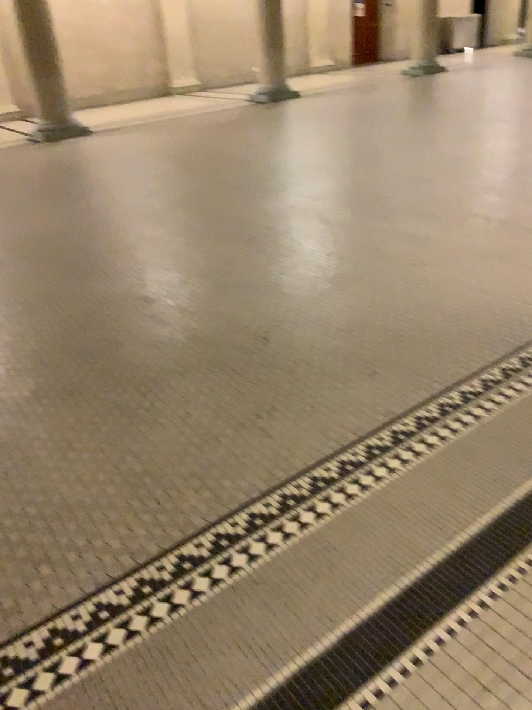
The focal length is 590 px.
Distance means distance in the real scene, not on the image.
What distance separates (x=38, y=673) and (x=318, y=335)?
179 cm

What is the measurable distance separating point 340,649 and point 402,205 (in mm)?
3739

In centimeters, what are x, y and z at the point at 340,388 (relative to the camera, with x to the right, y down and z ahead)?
(31, 17, 237)

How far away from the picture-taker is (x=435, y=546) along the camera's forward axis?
163 cm

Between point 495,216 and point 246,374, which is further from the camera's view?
point 495,216

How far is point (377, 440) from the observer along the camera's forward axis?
207cm

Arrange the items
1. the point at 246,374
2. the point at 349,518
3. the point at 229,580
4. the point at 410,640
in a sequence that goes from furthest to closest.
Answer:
the point at 246,374 → the point at 349,518 → the point at 229,580 → the point at 410,640

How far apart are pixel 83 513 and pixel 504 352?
1802mm

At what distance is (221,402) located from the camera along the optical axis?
2.37 meters

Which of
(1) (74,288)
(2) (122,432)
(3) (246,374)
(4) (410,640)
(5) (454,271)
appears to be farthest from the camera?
(1) (74,288)

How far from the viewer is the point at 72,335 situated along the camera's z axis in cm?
300

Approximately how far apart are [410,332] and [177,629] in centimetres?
173

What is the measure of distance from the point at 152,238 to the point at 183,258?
20.7 inches

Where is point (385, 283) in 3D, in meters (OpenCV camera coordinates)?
(0.67, -0.36, 3.28)

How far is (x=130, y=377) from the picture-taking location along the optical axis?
2.60m

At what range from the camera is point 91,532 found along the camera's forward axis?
70.5 inches

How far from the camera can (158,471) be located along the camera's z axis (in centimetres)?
202

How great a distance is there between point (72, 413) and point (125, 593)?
977 mm

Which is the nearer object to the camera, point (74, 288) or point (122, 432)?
point (122, 432)

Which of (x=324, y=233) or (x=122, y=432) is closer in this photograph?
(x=122, y=432)

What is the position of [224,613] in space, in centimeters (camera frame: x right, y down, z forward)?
(-10, 68, 150)

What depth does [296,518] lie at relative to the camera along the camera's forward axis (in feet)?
5.83

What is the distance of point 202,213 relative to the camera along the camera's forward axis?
4.68m
